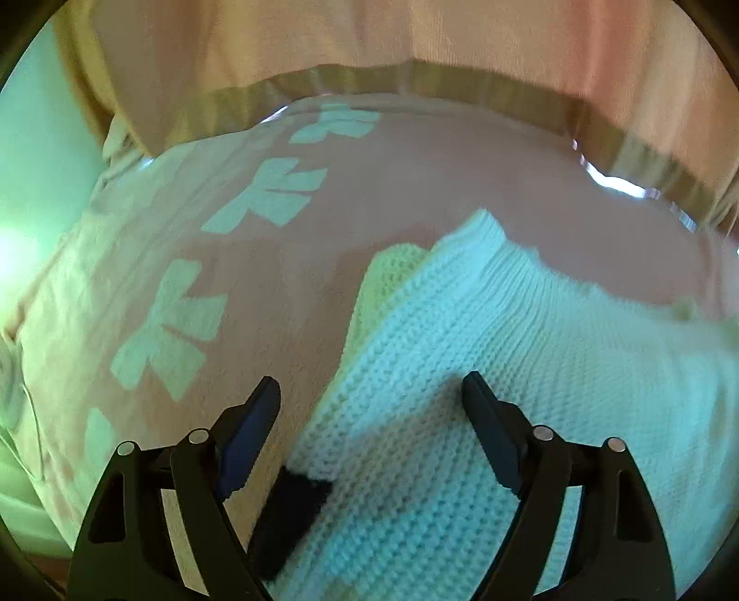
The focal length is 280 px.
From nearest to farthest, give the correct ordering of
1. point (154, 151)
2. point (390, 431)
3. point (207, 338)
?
1. point (390, 431)
2. point (207, 338)
3. point (154, 151)

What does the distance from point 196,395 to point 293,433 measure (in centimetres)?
6.5

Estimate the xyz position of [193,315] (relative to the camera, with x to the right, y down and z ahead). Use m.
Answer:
(-0.119, 0.008, 0.167)

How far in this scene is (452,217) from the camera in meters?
0.200

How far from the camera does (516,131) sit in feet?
0.897

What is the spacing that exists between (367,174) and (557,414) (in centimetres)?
22.9

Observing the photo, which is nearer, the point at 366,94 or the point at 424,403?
the point at 424,403

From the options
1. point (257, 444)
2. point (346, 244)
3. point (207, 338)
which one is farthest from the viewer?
point (346, 244)

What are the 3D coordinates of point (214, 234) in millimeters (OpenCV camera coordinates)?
(-129, -58, 207)

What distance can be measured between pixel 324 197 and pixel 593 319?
8.60 inches

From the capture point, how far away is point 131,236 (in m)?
0.221

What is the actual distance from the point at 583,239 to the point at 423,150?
175 millimetres

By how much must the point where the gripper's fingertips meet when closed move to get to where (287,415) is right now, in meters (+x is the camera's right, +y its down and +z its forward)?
(-0.041, 0.022, 0.002)

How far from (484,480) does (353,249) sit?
0.154 metres

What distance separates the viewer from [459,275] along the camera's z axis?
13.9 centimetres

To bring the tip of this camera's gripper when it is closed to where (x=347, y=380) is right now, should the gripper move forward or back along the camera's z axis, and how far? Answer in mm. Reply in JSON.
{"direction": "back", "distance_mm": 24}

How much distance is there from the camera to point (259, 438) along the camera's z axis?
8.7 cm

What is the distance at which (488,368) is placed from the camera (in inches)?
4.84

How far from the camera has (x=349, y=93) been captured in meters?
0.292

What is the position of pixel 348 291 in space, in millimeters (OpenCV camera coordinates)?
(-13, -7, 170)

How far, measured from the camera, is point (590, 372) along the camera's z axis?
11.8 cm

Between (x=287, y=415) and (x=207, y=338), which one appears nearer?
(x=287, y=415)

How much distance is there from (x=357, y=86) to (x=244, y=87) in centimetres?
14.4

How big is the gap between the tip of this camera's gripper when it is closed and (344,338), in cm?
3.1

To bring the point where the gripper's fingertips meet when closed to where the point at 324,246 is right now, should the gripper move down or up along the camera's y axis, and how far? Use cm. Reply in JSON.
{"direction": "up", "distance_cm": 7.4}

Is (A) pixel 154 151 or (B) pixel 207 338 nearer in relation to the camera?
(B) pixel 207 338

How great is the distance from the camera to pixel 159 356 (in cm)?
15.2
